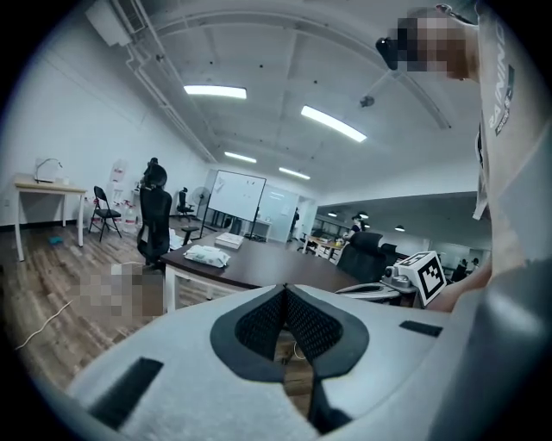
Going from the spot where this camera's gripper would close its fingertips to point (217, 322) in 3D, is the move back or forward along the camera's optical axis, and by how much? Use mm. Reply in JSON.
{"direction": "back", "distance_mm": 56}

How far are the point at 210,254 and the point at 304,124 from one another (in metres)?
3.855

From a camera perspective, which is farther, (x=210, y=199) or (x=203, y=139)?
(x=203, y=139)

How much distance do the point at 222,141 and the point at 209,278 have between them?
593.9 centimetres

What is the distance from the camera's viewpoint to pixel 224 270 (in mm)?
541

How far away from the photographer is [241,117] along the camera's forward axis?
10.825 ft

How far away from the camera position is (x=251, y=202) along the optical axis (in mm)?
2498

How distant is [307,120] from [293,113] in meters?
0.395

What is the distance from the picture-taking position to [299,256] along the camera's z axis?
1.213 metres

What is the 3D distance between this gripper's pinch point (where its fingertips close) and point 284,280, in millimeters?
558

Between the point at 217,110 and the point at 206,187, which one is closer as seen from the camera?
the point at 217,110

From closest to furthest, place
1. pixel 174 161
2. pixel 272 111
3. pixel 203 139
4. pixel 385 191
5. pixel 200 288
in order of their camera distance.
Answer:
pixel 200 288 → pixel 385 191 → pixel 272 111 → pixel 174 161 → pixel 203 139

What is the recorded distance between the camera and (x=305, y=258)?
3.859 feet

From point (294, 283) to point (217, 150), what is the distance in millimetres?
6430

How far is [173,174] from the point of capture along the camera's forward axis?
3.387m

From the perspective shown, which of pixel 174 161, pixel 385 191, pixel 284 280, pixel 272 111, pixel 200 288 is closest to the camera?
pixel 284 280

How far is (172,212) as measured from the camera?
12.748 ft

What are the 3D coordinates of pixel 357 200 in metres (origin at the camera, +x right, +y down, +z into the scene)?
(2.264, -0.604, 3.483)

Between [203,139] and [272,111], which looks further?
[203,139]

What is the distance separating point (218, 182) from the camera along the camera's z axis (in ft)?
8.708

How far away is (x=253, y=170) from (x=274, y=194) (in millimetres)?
1452

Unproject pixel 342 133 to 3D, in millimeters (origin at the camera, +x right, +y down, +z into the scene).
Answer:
(1645, -2292, 2870)

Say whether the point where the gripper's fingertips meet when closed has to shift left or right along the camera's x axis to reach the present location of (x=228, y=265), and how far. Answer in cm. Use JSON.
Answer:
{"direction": "left", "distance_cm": 26.1}

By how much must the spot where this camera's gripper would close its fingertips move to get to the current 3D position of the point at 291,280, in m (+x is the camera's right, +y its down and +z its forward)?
(0.053, 0.255, 0.527)

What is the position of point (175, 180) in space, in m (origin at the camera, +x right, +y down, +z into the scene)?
(-3.472, -1.345, 3.557)

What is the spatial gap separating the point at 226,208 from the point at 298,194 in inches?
137.78

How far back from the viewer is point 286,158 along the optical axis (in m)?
5.194
